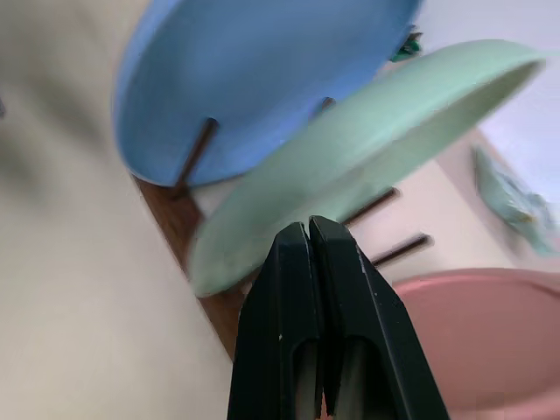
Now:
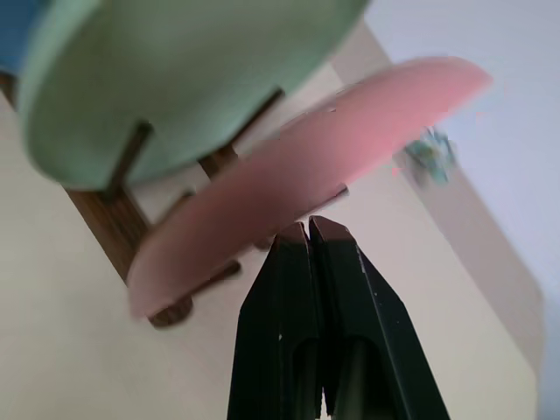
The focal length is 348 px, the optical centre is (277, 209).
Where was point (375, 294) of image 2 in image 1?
on the gripper
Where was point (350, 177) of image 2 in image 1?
moved
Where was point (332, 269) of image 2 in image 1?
on the gripper
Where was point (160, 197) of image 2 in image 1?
hidden
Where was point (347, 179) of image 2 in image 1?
moved
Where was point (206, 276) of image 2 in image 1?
on the gripper
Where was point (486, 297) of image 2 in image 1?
out of view
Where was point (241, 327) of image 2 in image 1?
on the gripper
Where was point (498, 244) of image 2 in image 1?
out of view
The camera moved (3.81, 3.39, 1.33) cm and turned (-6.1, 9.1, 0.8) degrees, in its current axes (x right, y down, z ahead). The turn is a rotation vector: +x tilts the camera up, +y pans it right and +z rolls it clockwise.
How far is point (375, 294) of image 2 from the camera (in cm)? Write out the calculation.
In image 1: it moves with the camera, so can't triangulate
Depth ≈ 6.7 cm
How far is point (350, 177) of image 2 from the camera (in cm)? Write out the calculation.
In image 1: it moved, so can't triangulate
Depth ≈ 8.3 cm
